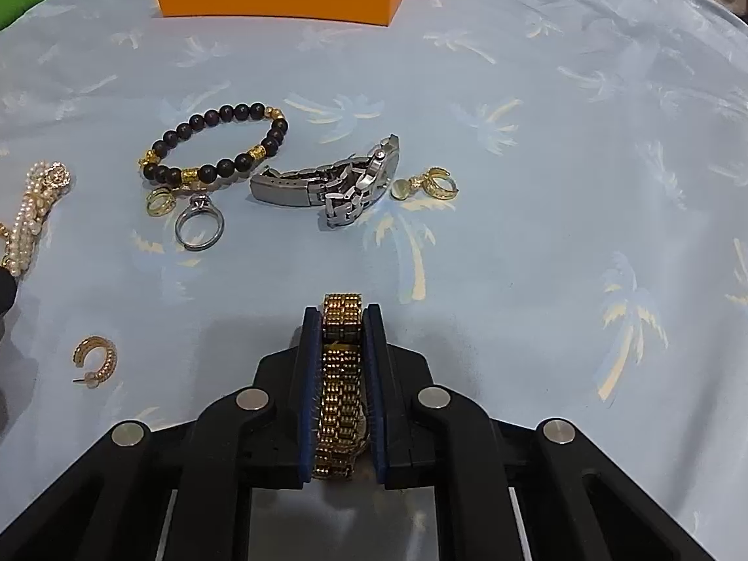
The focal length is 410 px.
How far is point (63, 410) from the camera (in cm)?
10.7
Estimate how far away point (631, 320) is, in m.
0.12
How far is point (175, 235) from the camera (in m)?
0.15
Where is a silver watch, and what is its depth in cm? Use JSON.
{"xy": [346, 187], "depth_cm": 15.3}
